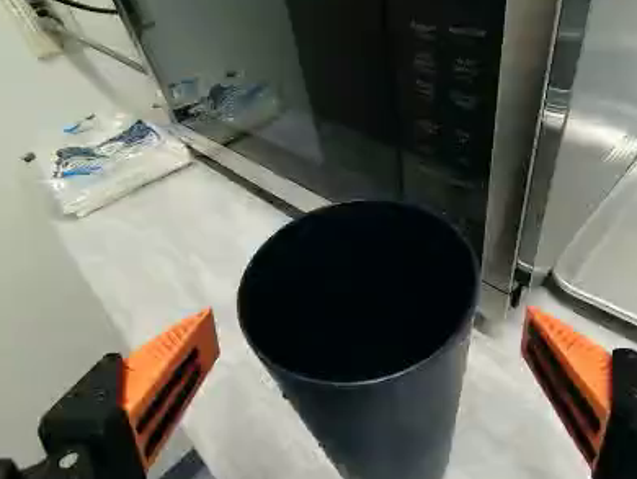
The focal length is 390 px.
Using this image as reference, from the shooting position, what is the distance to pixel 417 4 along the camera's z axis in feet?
0.581

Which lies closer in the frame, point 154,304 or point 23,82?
point 154,304

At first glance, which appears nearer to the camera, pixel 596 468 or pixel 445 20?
pixel 596 468

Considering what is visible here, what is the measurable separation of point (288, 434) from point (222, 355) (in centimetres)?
8.9

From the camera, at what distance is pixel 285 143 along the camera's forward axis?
13.66 inches

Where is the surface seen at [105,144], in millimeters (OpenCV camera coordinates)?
(-293, -132, 573)

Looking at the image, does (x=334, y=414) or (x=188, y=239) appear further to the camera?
(x=188, y=239)

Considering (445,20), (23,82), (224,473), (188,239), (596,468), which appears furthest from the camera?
(23,82)

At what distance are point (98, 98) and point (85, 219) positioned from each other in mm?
236

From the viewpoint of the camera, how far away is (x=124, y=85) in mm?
647

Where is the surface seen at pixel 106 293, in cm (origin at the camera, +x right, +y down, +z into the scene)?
(-20.6, 5.3, 40.9)

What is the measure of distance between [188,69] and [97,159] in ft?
0.729

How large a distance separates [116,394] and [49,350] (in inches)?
31.57

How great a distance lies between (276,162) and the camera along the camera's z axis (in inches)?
14.97

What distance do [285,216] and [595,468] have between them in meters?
0.356

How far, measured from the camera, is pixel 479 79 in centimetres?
17.4

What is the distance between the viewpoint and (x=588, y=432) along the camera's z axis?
0.117 metres

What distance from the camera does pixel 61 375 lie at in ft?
2.673

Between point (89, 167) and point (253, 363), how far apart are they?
0.379m

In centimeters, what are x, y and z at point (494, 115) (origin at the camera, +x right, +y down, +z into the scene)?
(8.5, -6.0, 17.8)

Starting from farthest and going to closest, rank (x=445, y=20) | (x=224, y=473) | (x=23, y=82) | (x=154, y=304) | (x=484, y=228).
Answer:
1. (x=23, y=82)
2. (x=154, y=304)
3. (x=224, y=473)
4. (x=484, y=228)
5. (x=445, y=20)

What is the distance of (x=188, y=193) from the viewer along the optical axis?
507 mm

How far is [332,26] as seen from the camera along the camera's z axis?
0.227 meters
